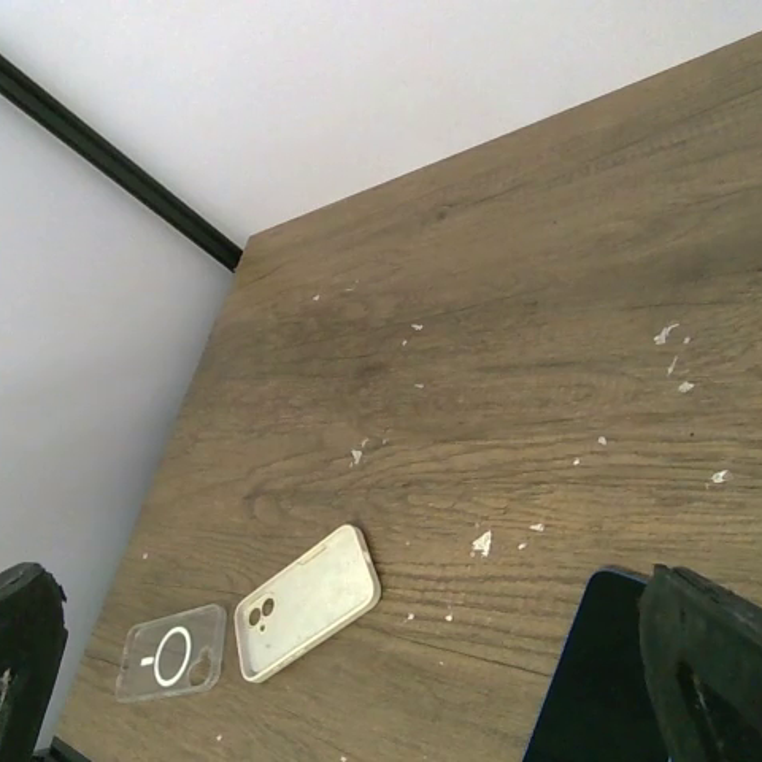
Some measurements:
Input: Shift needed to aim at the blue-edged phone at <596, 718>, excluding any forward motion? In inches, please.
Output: 5.5 inches to the right; 9.6 inches down
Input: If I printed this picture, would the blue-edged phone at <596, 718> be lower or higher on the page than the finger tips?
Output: lower
